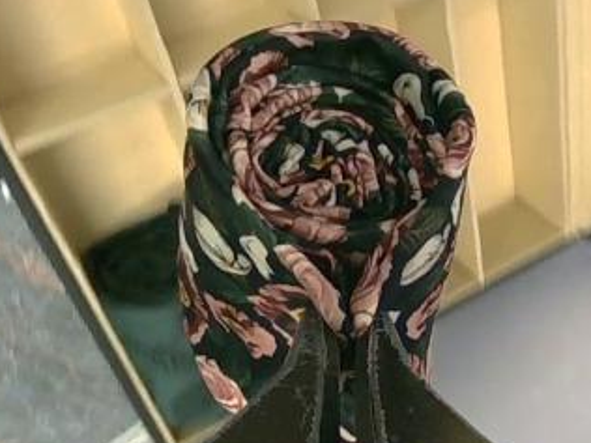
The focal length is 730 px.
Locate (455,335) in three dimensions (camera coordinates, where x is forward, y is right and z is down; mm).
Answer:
(410, 91, 65)

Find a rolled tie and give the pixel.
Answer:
[324, 180]

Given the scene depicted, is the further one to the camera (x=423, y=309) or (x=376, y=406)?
(x=423, y=309)

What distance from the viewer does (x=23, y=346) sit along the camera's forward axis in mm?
340

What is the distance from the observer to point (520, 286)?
1.359 ft

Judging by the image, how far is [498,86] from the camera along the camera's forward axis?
382 millimetres

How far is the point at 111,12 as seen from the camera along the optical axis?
0.287 meters

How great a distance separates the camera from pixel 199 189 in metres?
0.151

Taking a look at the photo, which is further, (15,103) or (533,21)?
(533,21)

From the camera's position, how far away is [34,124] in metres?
0.261

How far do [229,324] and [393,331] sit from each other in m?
0.046

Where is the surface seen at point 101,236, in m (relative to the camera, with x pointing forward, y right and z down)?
(0.326, -0.083, 0.007)

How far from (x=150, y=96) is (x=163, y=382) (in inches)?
4.55

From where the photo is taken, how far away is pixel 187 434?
0.326 metres

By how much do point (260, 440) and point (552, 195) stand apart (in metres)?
0.339

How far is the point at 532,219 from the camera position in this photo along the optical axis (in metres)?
0.404

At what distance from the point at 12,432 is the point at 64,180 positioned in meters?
0.134

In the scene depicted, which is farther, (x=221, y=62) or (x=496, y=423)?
(x=496, y=423)
